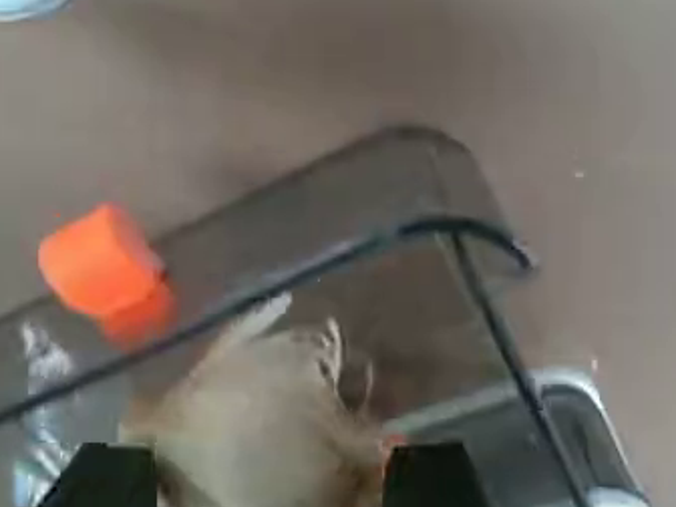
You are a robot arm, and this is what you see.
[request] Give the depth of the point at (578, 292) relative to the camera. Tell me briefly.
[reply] It's 23.4 cm away.
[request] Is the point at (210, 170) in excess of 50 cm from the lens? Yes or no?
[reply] no
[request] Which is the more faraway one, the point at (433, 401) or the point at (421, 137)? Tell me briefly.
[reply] I'd go with the point at (433, 401).
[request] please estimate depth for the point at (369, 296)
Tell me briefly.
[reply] Somewhere near 23.3 cm.
